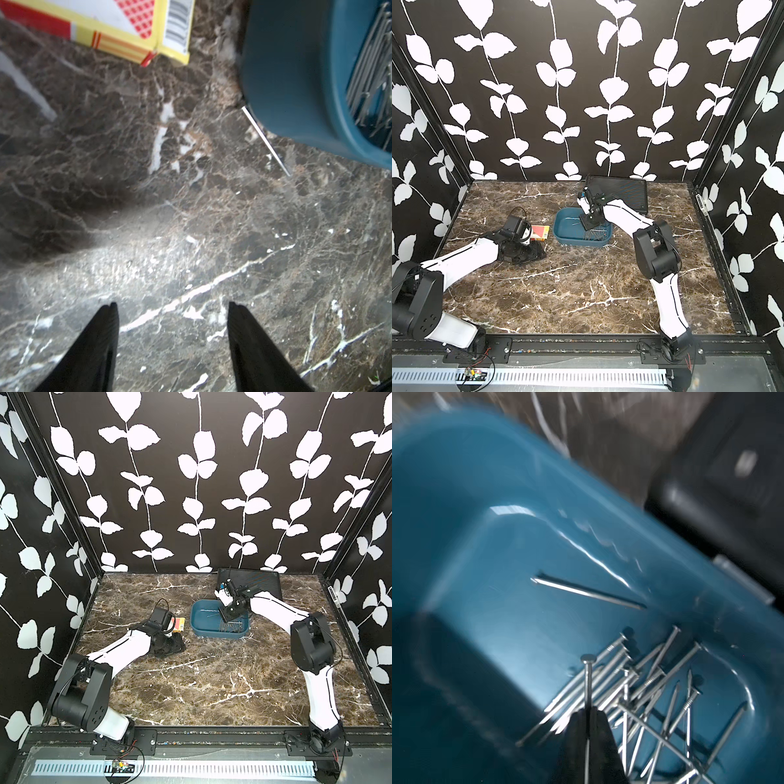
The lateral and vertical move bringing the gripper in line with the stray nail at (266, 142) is 7 cm right and 5 cm up.
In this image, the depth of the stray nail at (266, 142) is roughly 16 cm.
